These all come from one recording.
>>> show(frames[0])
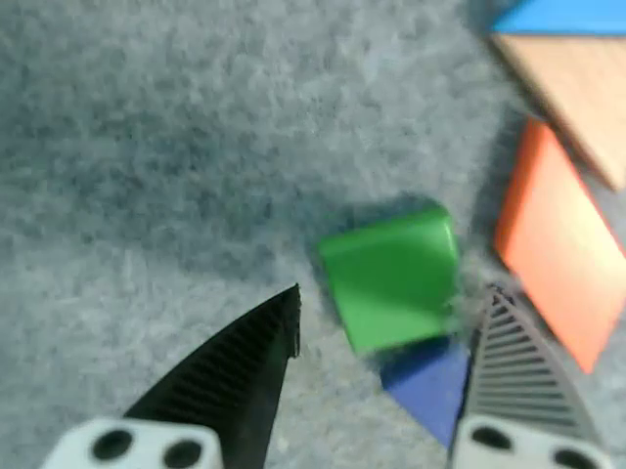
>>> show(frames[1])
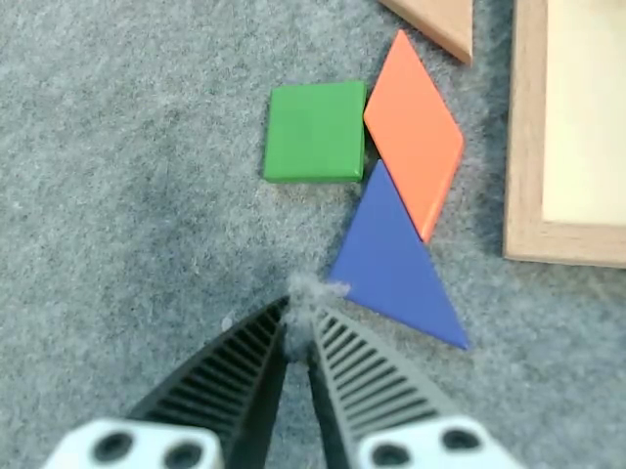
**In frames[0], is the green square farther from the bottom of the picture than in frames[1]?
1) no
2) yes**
1

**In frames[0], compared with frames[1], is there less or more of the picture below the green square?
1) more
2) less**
2

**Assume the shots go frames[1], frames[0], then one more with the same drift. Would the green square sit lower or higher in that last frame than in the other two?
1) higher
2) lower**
2

